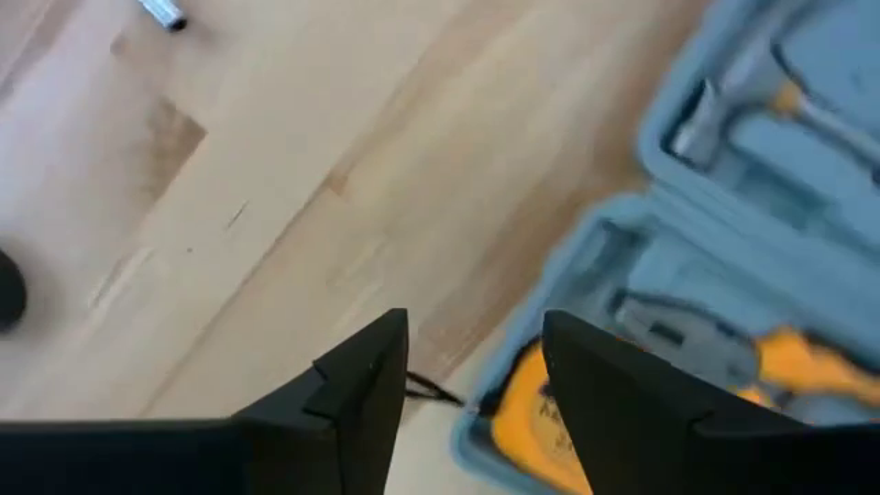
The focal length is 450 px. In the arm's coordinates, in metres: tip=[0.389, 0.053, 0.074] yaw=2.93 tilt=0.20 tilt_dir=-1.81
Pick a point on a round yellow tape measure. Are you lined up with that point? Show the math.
Round yellow tape measure: at (530, 433)
Spot straight below the gripper: (468, 270)
Offset right in the picture ~ 0.021 m
Offset up in the picture ~ -0.056 m
Picture right, in the arm's axes = (cos(yaw), sin(yaw)) = (cos(2.93), sin(2.93)) = (-0.978, 0.210)
Picture up, in the arm's axes = (-sin(yaw), cos(yaw)) = (-0.210, -0.978)
Move = offset right * picture right + offset up * picture up = 0.021 * (-0.978, 0.210) + (-0.056) * (-0.210, -0.978) = (-0.009, 0.059) m
New position = tip + move = (0.389, 0.053) + (-0.009, 0.059) = (0.380, 0.112) m
Distance to move = sqrt((-0.009)**2 + 0.059**2) = 0.060 m
Lined up (within 0.02 m)? 0.060 >= 0.02, so no
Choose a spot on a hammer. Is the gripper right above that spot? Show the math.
Hammer: at (752, 83)
Spot straight below the gripper: (468, 270)
Offset right in the picture ~ 0.096 m
Offset up in the picture ~ 0.070 m
Picture right, in the arm's axes = (cos(yaw), sin(yaw)) = (cos(2.93), sin(2.93)) = (-0.978, 0.210)
Picture up, in the arm's axes = (-sin(yaw), cos(yaw)) = (-0.210, -0.978)
Move = offset right * picture right + offset up * picture up = 0.096 * (-0.978, 0.210) + 0.070 * (-0.210, -0.978) = (-0.109, -0.048) m
New position = tip + move = (0.389, 0.053) + (-0.109, -0.048) = (0.280, 0.005) m
Distance to move = sqrt((-0.109)**2 + (-0.048)**2) = 0.119 m
Lined up (within 0.02 m)? 0.119 >= 0.02, so no
